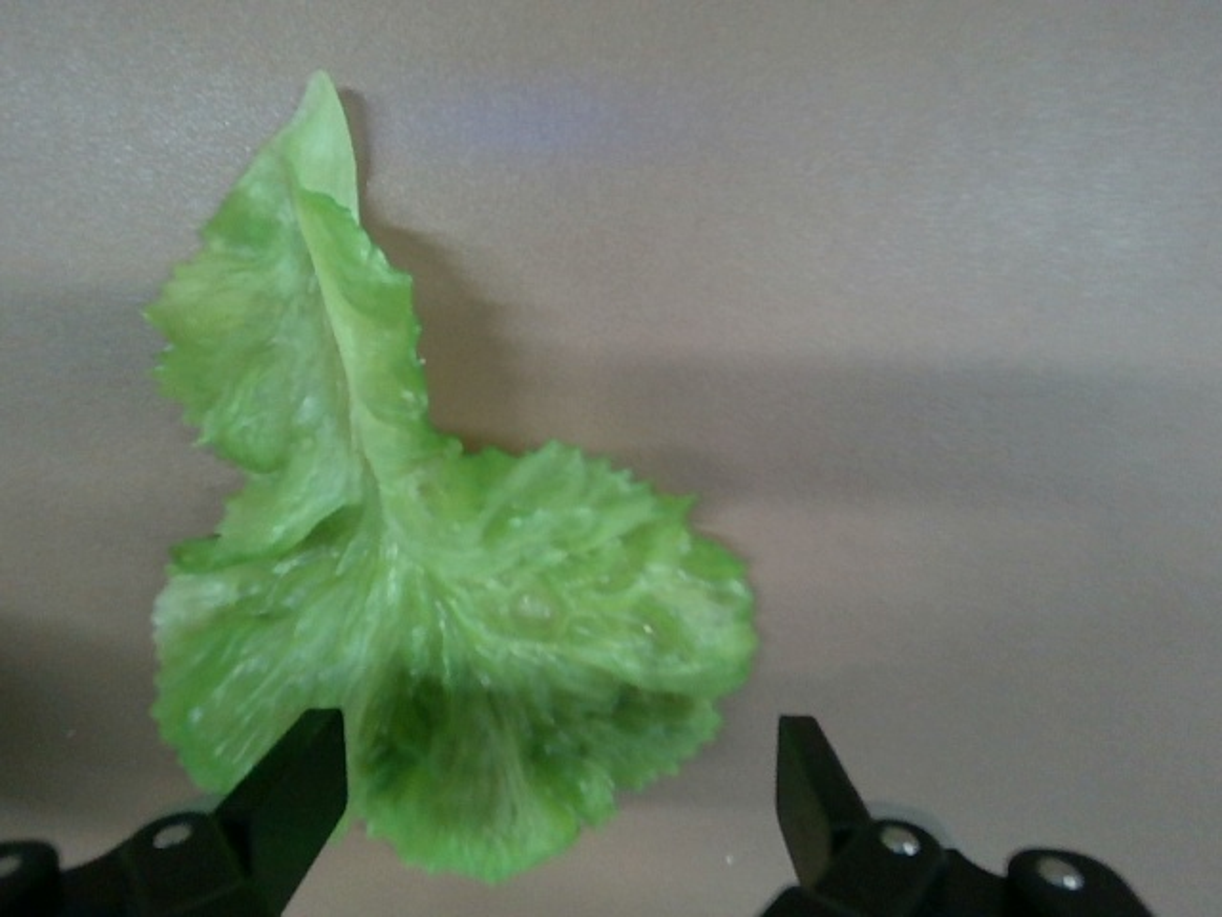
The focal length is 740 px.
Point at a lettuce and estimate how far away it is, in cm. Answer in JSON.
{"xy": [520, 625], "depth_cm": 16.0}
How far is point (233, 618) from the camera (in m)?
0.15
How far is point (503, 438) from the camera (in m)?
0.16
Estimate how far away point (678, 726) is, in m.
0.17
